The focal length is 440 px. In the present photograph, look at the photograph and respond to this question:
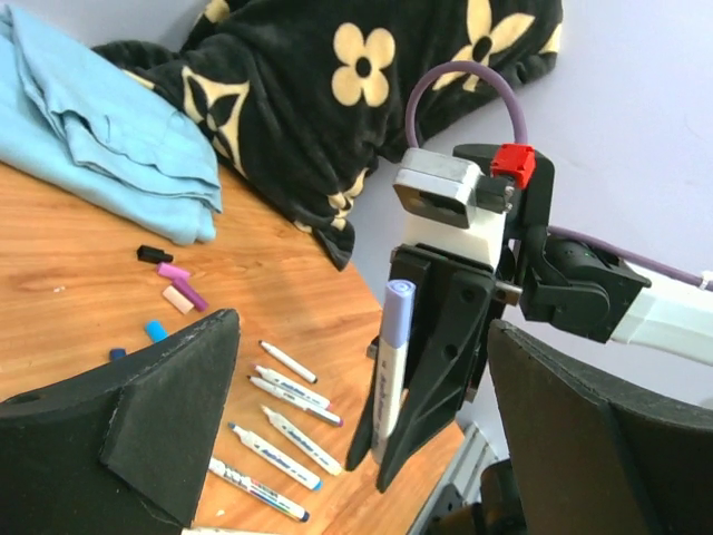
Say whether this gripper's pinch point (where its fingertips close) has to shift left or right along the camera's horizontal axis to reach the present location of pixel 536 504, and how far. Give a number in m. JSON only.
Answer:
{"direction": "right", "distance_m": 0.043}

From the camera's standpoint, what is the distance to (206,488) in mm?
339

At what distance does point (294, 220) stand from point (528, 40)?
17.89 inches

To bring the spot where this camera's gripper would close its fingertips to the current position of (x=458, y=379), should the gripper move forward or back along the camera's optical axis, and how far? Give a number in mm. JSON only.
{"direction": "forward", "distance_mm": 108}

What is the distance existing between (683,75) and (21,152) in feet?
2.724

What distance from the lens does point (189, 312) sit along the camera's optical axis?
435 millimetres

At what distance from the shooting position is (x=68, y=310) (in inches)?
13.37

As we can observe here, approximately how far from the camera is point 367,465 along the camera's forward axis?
50.1cm

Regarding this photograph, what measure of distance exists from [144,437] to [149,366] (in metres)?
0.015

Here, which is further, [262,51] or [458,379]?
[262,51]

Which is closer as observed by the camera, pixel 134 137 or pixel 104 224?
pixel 104 224

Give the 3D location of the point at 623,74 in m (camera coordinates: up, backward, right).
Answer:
(0.306, -0.666, 0.403)

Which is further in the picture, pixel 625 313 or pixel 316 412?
pixel 316 412

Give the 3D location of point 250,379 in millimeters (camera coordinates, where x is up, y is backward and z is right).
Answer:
(-109, -440, -115)

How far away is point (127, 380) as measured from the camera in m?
0.086

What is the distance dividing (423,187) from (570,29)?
656 millimetres

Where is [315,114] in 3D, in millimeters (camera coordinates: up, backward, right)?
(217, -599, -66)

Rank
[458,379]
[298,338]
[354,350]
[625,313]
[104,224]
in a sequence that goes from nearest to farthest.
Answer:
[458,379] → [625,313] → [104,224] → [298,338] → [354,350]

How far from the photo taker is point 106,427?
7.5 cm

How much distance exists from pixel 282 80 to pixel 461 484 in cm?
62.7

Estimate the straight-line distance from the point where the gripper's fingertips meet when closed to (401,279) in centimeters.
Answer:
10.5

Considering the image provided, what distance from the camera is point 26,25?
0.450 meters

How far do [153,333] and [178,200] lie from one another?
0.559ft

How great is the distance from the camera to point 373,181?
84.3 centimetres

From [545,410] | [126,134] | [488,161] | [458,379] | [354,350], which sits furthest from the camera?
[354,350]

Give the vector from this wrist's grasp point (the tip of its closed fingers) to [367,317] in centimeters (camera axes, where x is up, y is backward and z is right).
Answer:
(-5.8, -58.0, 0.7)

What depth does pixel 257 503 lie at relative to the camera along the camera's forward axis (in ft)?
1.197
